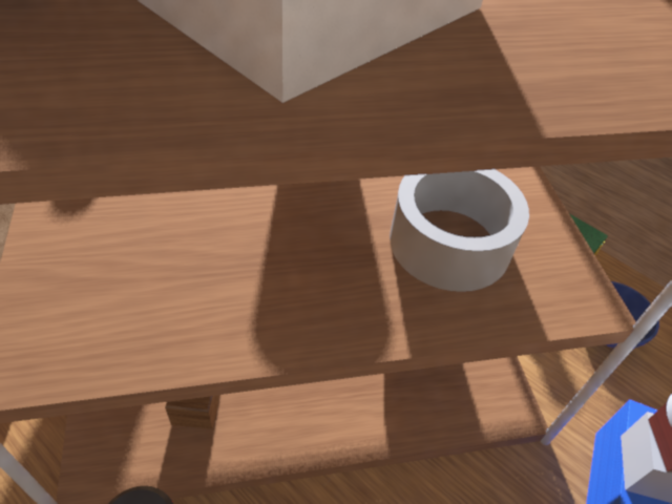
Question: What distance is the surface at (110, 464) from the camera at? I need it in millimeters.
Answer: approximately 519 millimeters

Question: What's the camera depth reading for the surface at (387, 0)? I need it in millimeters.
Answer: approximately 272 millimeters

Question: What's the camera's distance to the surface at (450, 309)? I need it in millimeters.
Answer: approximately 426 millimeters

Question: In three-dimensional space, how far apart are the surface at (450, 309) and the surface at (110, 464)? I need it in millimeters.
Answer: approximately 340 millimeters

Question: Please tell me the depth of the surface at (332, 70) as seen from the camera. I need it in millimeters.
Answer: approximately 273 millimeters

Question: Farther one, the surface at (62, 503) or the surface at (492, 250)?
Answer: the surface at (62, 503)

